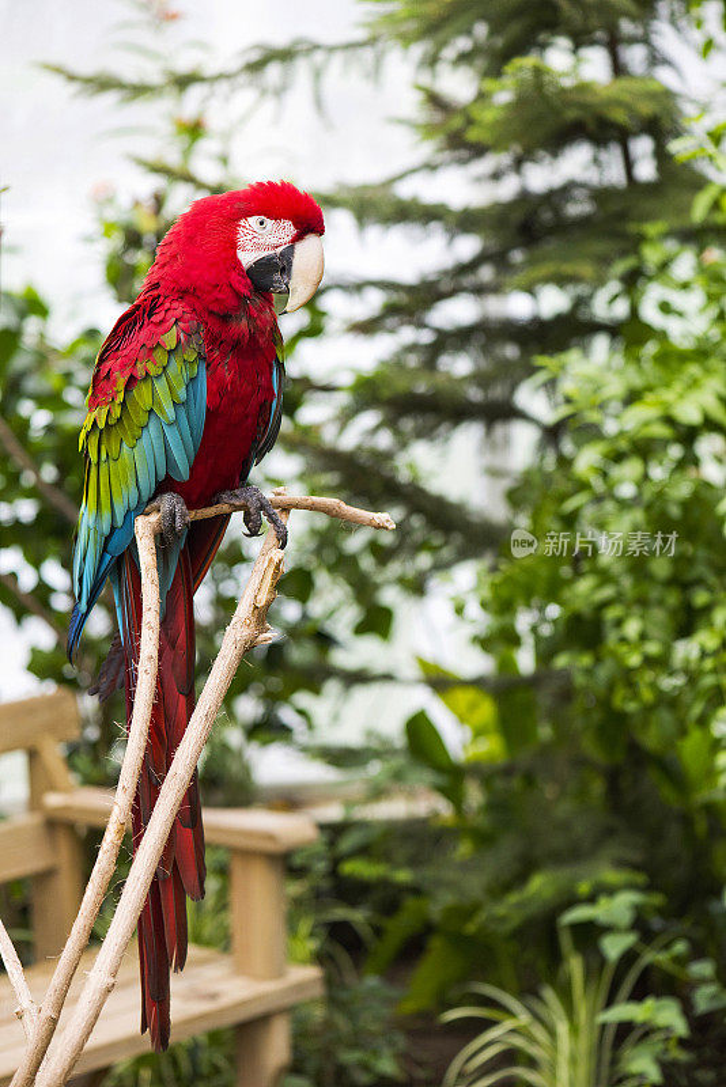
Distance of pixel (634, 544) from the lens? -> Approximately 2.51 metres.
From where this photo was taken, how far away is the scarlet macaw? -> That's 1.66 metres.
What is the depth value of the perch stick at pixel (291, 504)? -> Somewhere near 1.70 metres.
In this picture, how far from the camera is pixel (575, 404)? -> Approximately 2.49 metres.
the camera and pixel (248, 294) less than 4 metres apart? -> Yes
